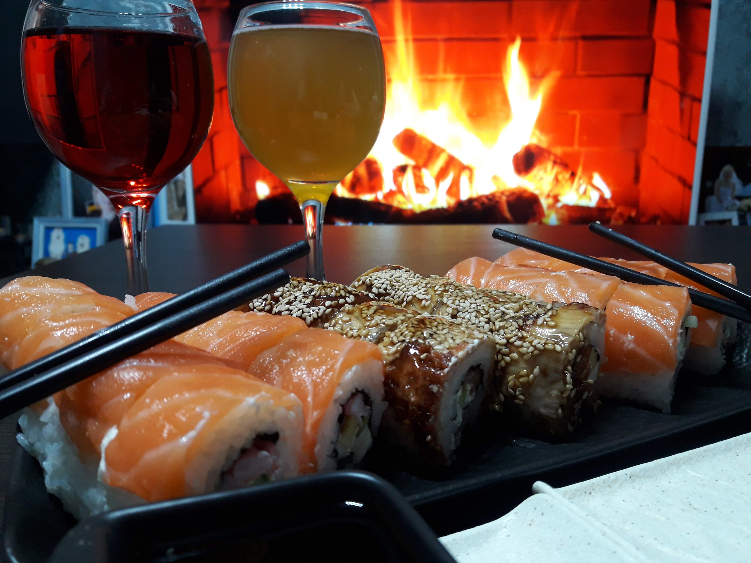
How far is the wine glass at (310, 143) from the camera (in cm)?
31.3
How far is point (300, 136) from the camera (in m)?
0.28
